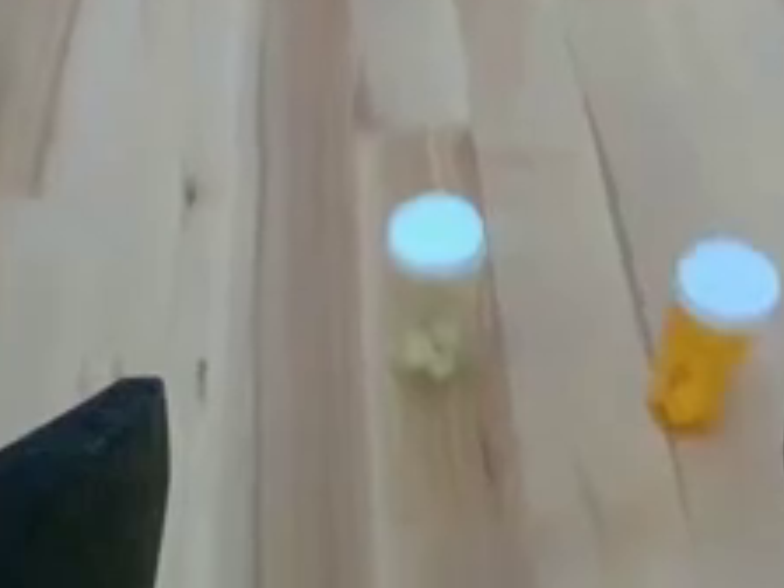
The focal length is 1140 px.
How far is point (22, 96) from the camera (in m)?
0.435
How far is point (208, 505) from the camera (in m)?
0.321
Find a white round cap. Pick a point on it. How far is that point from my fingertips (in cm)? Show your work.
Where the fingertips would meet: at (477, 426), depth ≈ 11.0 cm
White round cap: at (729, 281), depth ≈ 29.6 cm
Ahead = object depth - fingertip depth = 29.6 - 11.0 = 18.6 cm
Right of the fingertips ≈ 8.3 cm
Down from the fingertips ≈ -0.5 cm
Total distance = √(ahead² + right² + down²) = √(18.6² + 8.3² + (-0.5)²) = 20.4 cm
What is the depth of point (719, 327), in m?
0.293
